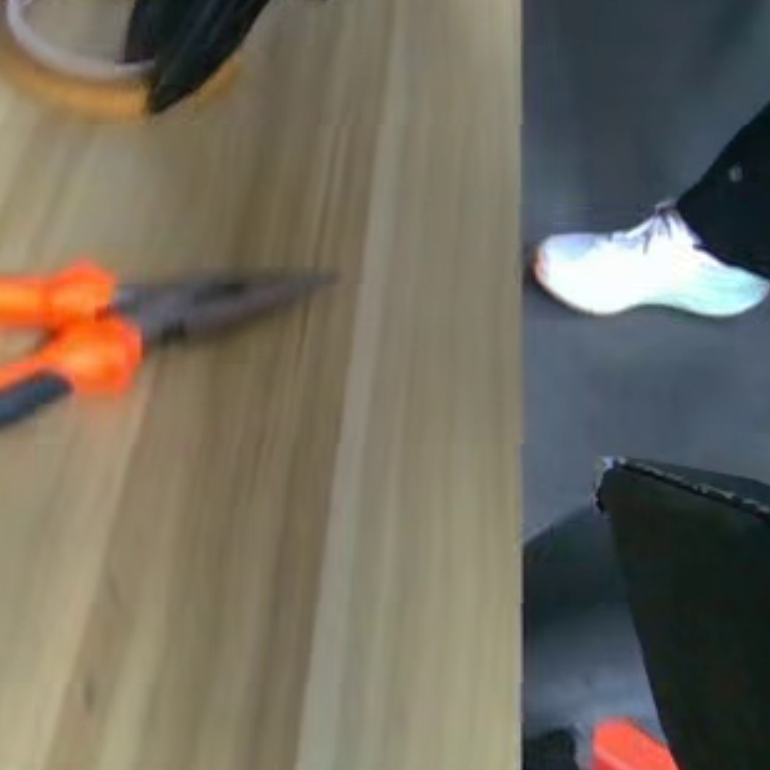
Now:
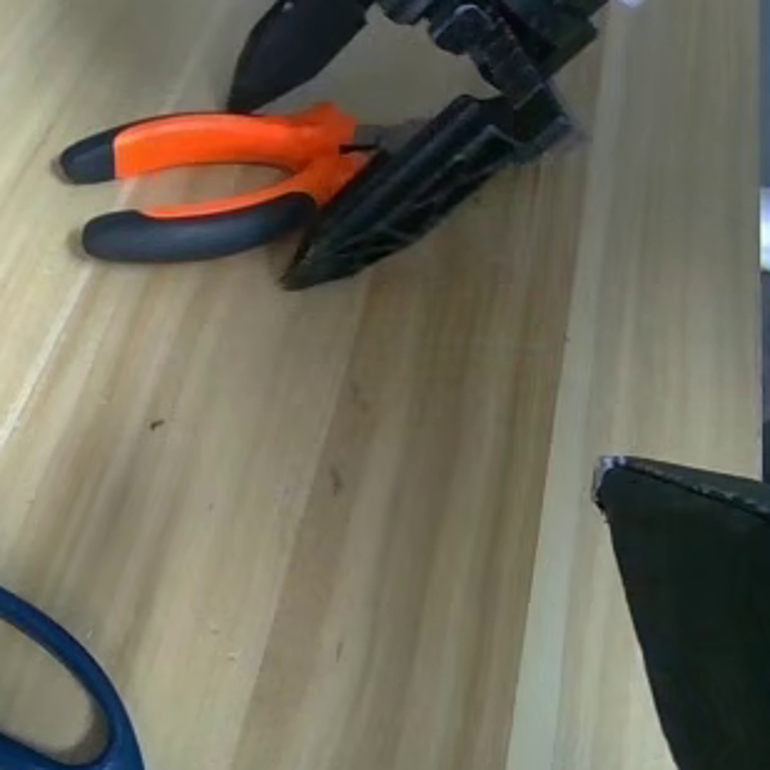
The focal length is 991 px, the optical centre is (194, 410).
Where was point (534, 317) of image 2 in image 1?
[299, 487]
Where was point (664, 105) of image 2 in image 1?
[431, 241]
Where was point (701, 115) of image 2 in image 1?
[467, 250]
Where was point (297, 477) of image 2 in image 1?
[49, 692]
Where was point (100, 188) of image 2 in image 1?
out of view
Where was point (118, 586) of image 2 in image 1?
out of view
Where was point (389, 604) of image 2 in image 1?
out of view
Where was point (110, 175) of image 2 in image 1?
out of view
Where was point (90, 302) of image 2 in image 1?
out of view
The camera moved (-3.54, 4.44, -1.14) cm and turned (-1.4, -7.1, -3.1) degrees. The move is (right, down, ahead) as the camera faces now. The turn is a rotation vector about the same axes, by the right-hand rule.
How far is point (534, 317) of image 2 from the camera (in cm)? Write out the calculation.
Same point in image 1: (299, 487)
Lens distortion: small
Corrected for the turn = (299, 487) rotated by (1.4, 7.1, 3.1) degrees = (421, 473)
Shift in y = 473 − 317 = 156 px
Pixels from centre = 473 − 410 = 63 px
Depth = (focal length × move down − pixels from centre × move ahead) / shift = (991 × 4.44 − 63 × (-1.14)) / 156 = (4400.04 − (-71.82)) / 156 = 4471.86 / 156 = 28.7 cm
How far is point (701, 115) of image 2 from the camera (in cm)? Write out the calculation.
Same point in image 1: (467, 250)
Lens distortion: small
Corrected for the turn = (467, 250) rotated by (1.4, 7.1, 3.1) degrees = (615, 237)
Shift in y = 237 − 115 = 122 px
Pixels from centre = 237 − 410 = -173 px
Depth = (focal length × move down − pixels from centre × move ahead) / shift = (991 × 4.44 − (-173) × (-1.14)) / 122 = (4400.04 − 197.22) / 122 = 4202.82 / 122 = 34.4 cm
